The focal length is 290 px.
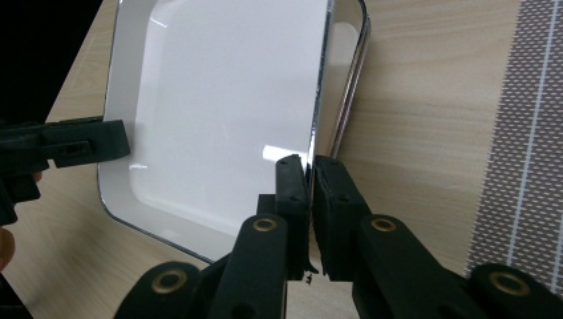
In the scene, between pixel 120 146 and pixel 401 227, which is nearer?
pixel 401 227

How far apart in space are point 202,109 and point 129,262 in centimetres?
13.4

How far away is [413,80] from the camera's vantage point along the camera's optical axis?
0.148 metres

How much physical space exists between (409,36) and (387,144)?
0.063 metres

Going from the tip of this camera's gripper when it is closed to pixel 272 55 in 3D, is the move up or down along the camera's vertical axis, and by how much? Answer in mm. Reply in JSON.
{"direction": "up", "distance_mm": 59}

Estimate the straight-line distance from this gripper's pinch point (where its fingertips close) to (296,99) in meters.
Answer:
0.039

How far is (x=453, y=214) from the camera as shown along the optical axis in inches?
4.77

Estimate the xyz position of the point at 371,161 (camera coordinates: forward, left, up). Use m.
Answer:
(0.146, -0.046, -0.001)

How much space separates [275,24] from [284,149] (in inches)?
2.48

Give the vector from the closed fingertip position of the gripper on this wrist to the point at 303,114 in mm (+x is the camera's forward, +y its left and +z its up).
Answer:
(16, -1, 26)

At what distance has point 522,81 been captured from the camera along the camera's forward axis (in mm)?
123

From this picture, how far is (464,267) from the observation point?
11.4 centimetres

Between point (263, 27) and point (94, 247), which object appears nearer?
point (263, 27)

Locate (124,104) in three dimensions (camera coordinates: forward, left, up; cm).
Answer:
(19.4, 10.6, 3.7)

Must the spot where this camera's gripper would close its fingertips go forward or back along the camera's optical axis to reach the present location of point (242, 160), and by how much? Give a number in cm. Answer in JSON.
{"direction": "forward", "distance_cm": 4.6}

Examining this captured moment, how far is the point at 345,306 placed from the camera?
0.132 m

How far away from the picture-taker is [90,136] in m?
0.167

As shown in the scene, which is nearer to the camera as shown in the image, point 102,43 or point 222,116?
point 222,116

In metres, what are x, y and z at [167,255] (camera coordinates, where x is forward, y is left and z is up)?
(0.198, 0.078, -0.067)

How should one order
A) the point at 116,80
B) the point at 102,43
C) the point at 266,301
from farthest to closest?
1. the point at 102,43
2. the point at 116,80
3. the point at 266,301

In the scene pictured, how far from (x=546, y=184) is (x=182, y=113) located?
18.3 cm

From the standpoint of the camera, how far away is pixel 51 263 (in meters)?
0.276

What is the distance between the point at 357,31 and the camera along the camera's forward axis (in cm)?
14.5

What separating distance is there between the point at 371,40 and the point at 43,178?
39.6cm

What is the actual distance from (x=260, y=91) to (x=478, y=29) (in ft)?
0.362

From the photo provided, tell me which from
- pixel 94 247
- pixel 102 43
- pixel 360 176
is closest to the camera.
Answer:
pixel 360 176

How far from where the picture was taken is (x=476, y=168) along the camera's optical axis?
0.122 metres
